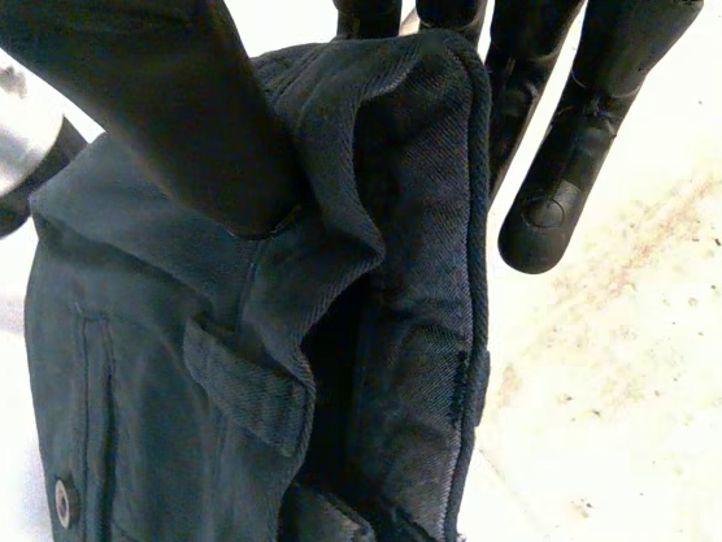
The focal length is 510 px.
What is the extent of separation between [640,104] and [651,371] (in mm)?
359

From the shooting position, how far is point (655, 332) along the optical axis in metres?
0.64

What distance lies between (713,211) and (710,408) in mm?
241

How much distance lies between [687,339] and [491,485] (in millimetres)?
315

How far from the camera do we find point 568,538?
0.67 m

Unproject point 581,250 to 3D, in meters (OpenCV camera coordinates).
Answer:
(0.308, -0.029, 0.705)

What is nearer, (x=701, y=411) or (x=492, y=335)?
(x=701, y=411)

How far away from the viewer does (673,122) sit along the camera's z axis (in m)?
0.66

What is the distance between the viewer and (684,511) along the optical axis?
59.7 centimetres

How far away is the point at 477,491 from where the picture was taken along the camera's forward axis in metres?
0.66

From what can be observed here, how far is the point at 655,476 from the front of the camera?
618 mm

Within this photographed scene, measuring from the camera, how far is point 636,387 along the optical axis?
2.109 feet

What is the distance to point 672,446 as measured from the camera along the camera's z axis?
0.61m

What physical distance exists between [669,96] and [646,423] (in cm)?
42.9

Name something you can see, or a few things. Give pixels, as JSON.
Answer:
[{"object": "dark navy twill garment", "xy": [394, 277]}]

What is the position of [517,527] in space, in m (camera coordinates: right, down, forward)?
(0.202, 0.330, 0.658)
